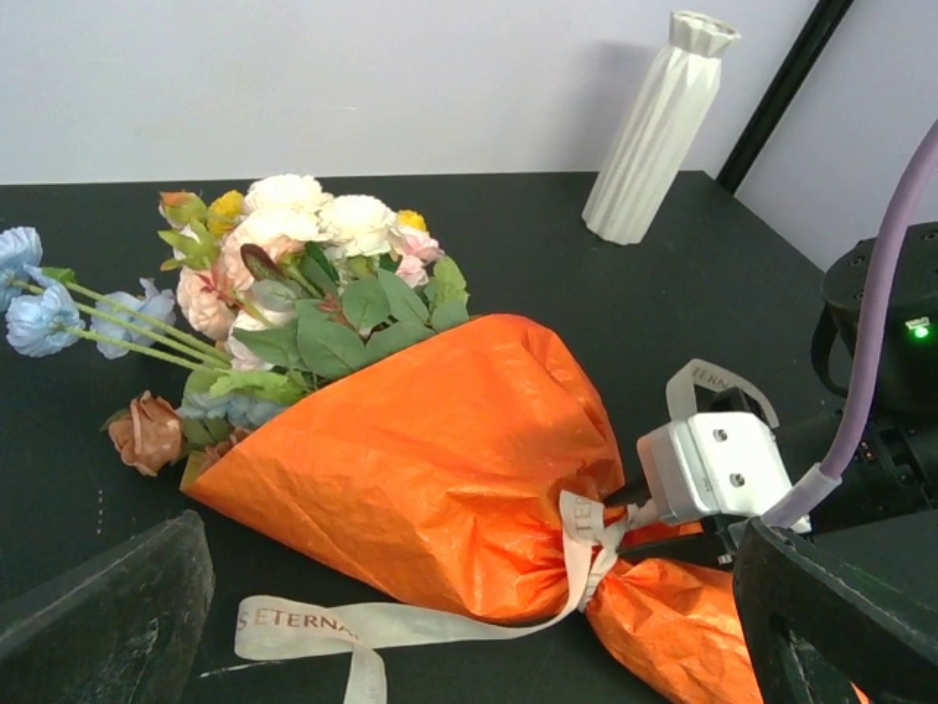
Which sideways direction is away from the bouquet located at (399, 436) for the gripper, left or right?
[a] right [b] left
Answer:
[a] right
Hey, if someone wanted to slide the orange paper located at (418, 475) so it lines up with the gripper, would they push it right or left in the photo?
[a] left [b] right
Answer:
[b] right
